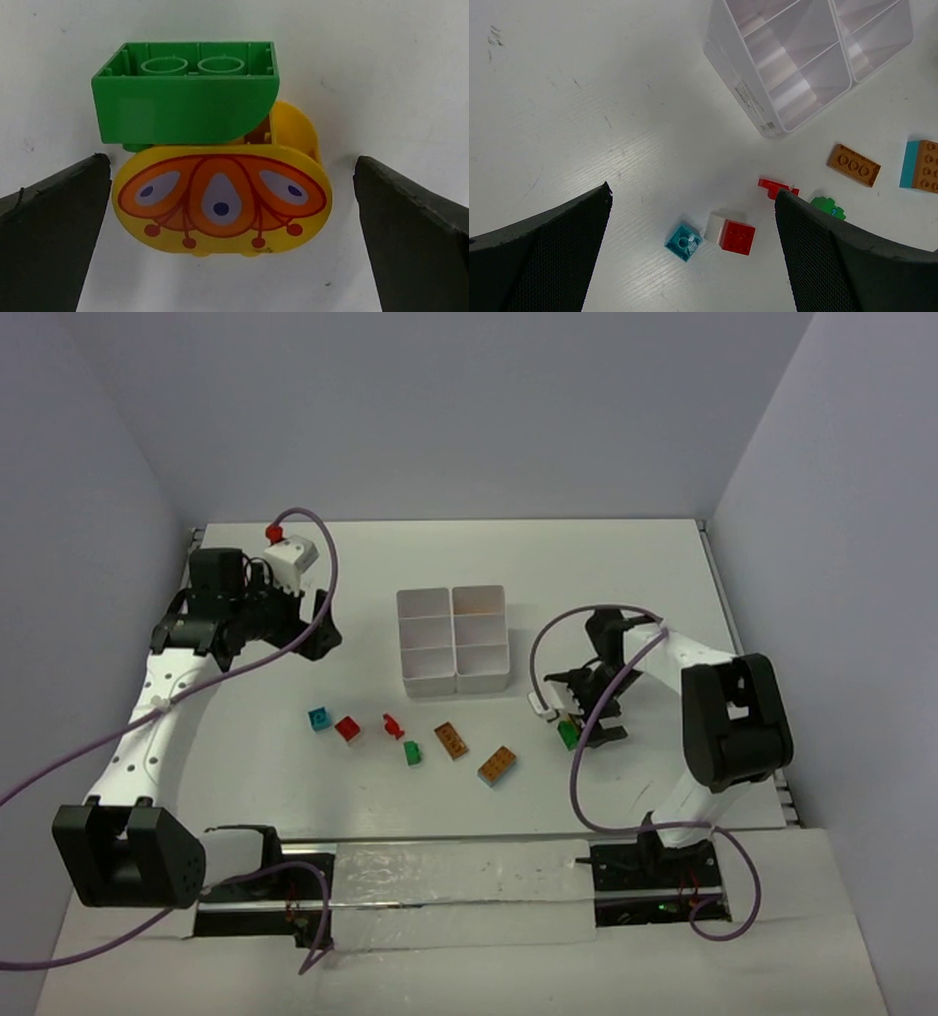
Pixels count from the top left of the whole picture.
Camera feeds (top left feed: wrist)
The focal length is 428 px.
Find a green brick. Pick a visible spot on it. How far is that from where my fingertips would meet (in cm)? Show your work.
Where the fingertips would meet: pixel (230, 164), depth ≈ 14.9 cm
Green brick: pixel (184, 98), depth ≈ 10.7 cm
Ahead = object depth - fingertip depth = 10.7 - 14.9 = -4.2 cm
Right of the fingertips ≈ -1.0 cm
Down from the fingertips ≈ -2.2 cm
Straight-line distance = √(ahead² + right² + down²) = √((-4.2)² + (-1.0)² + (-2.2)²) = 4.8 cm
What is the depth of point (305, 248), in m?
0.168
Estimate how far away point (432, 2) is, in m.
0.126
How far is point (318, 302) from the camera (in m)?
0.181
